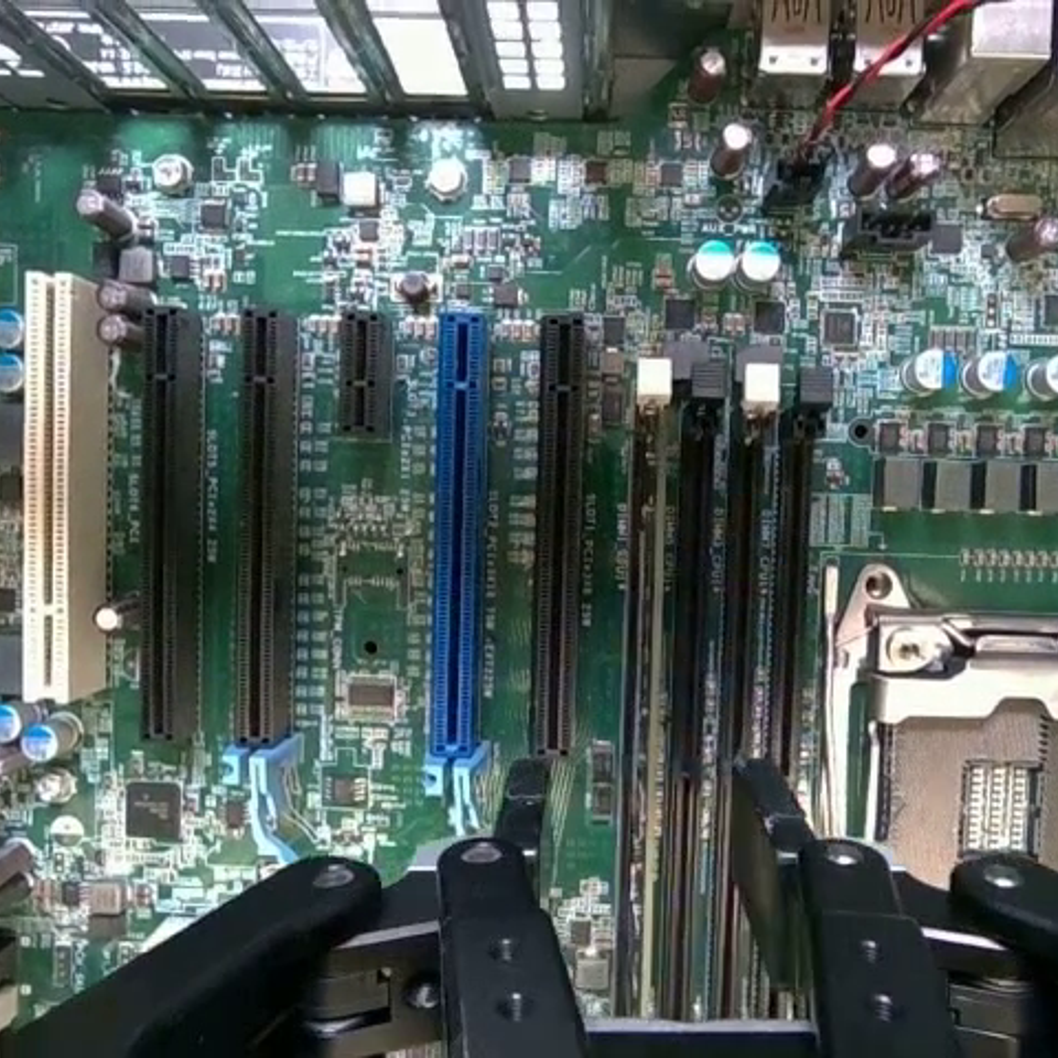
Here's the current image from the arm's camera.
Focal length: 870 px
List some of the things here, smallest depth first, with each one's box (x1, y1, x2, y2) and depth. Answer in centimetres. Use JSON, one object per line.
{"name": "cylindrical capacitor", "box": [710, 121, 754, 181], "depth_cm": 16.8}
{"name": "white plastic connector", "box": [22, 271, 110, 703], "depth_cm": 16.9}
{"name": "cylindrical capacitor", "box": [884, 152, 943, 201], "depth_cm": 17.0}
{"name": "cylindrical capacitor", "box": [75, 187, 137, 240], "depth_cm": 17.1}
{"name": "cylindrical capacitor", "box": [688, 240, 736, 291], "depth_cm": 17.3}
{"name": "black expansion slot", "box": [139, 306, 203, 741], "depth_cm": 17.4}
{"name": "black expansion slot", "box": [234, 309, 298, 745], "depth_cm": 17.6}
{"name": "black expansion slot", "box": [531, 315, 586, 754], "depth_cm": 17.6}
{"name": "cylindrical capacitor", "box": [20, 712, 82, 763], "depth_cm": 17.9}

